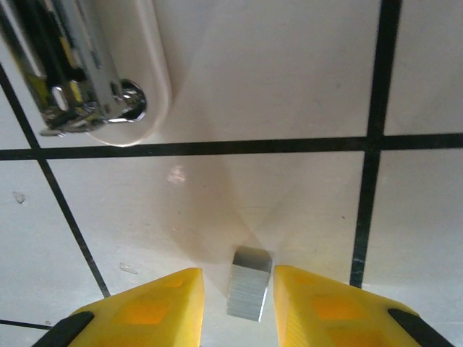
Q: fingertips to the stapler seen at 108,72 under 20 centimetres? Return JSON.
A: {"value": true}
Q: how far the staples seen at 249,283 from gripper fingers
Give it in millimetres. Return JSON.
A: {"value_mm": 5}
